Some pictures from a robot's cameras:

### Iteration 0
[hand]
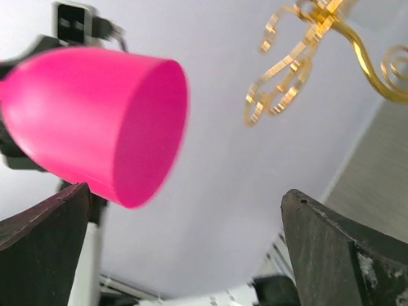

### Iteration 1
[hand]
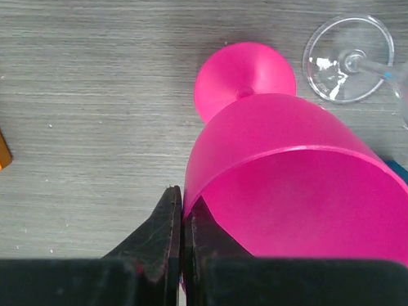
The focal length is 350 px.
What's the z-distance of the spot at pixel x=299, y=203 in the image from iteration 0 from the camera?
0.128 metres.
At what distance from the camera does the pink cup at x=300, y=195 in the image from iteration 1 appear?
0.163 metres.
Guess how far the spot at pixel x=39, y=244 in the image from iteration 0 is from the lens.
0.100 metres.
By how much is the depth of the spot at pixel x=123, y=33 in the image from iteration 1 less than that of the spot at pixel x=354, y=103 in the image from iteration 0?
0.542 metres.
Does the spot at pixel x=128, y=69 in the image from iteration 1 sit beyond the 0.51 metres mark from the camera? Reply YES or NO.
NO.
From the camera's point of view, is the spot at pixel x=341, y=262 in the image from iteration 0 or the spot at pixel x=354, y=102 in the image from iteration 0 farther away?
The spot at pixel x=354, y=102 in the image from iteration 0.
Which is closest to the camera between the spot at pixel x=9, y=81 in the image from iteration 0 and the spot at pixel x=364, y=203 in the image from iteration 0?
The spot at pixel x=9, y=81 in the image from iteration 0.
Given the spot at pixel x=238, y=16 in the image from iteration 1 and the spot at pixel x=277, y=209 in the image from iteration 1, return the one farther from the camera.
The spot at pixel x=238, y=16 in the image from iteration 1.
